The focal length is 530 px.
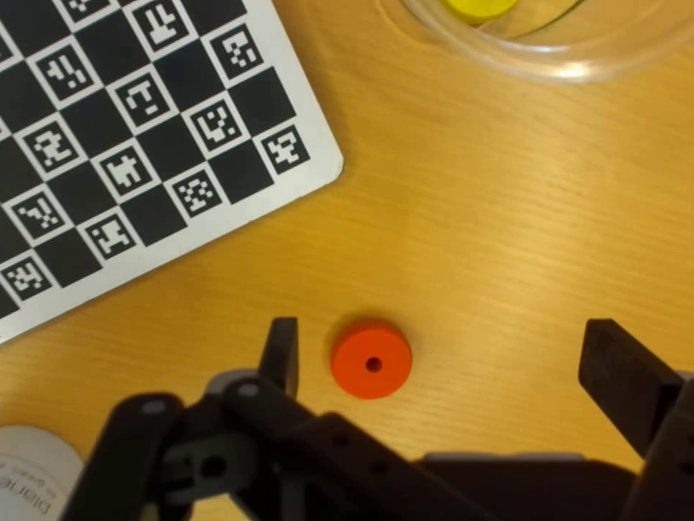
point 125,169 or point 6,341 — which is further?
point 6,341

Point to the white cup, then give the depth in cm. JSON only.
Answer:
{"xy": [0, 482], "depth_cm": 20.7}

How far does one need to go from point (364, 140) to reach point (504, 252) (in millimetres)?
82

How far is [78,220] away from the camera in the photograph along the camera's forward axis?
21.3cm

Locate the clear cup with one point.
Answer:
(586, 42)

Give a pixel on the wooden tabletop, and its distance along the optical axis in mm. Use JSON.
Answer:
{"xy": [543, 204], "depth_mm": 236}

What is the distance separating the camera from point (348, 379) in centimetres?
24.2

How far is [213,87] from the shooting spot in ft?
0.661

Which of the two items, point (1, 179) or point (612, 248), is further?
point (612, 248)

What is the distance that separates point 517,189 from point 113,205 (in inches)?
6.70

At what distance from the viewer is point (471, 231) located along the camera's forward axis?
23.7cm

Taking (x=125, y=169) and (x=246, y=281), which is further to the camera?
(x=246, y=281)

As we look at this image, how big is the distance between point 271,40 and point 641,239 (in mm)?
185

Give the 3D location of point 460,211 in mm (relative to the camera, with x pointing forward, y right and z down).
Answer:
(234, 50, -22)

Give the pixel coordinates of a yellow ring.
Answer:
(485,10)

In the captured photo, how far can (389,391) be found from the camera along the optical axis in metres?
0.246

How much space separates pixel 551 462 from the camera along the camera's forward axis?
0.316ft

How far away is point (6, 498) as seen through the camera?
0.201m

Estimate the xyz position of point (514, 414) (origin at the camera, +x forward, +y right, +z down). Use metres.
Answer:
(0.267, 0.084, 0.078)

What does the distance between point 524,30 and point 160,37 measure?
142 mm

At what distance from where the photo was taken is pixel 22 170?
204 mm

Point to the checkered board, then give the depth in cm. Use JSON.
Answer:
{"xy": [52, 161], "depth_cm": 20.4}
